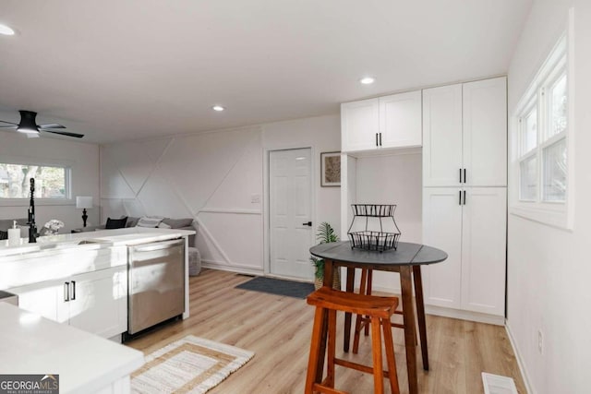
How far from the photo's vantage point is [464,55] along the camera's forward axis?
2.65m

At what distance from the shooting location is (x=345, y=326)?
261cm

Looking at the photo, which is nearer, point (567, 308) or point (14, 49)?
point (567, 308)

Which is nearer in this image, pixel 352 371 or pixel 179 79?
pixel 352 371

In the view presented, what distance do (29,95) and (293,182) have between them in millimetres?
3403

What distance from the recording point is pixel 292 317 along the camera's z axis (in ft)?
11.0

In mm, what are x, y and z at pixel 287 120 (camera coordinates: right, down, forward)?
(-121, -1180, 4859)

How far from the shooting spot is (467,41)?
7.95 feet

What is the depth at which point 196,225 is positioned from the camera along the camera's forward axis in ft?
19.3

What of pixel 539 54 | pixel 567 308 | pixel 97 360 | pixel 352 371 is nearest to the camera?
pixel 97 360

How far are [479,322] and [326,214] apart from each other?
88.0 inches

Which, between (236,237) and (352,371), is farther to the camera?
(236,237)

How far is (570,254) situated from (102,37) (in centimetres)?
310

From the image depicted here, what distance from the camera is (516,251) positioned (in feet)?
8.38

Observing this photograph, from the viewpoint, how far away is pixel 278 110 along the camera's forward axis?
4.30 m

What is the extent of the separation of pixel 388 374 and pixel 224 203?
13.7ft

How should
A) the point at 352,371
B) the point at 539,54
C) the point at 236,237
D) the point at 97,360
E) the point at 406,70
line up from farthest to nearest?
the point at 236,237
the point at 406,70
the point at 352,371
the point at 539,54
the point at 97,360

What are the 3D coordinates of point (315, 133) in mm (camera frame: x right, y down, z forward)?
(293, -939, 4652)

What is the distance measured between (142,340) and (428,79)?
3664 millimetres

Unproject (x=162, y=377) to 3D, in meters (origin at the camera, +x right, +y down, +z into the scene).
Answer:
(-0.93, 1.27, 2.22)

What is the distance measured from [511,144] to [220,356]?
123 inches

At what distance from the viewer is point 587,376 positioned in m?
1.16

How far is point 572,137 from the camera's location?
51.6 inches
